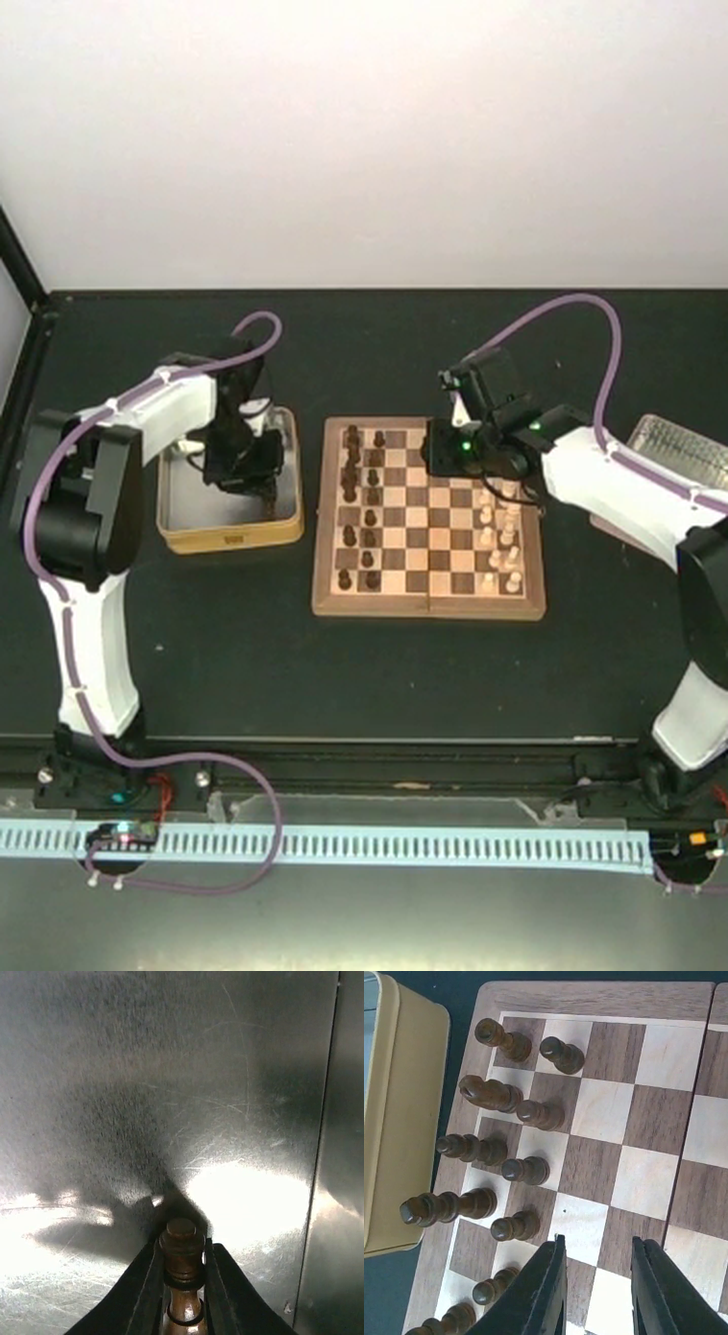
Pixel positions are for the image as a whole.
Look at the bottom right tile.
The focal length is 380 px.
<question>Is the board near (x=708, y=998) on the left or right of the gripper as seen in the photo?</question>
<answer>Right.</answer>
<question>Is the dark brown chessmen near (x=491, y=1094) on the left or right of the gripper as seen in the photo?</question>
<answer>Left.</answer>
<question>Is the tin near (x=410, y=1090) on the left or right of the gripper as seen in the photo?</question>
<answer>Left.</answer>
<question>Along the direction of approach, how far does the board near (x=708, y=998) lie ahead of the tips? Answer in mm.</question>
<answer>116 millimeters.</answer>
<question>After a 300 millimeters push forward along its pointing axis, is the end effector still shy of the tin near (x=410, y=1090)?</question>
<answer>No.</answer>
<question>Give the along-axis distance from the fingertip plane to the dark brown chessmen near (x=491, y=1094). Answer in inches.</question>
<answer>4.1 inches.</answer>
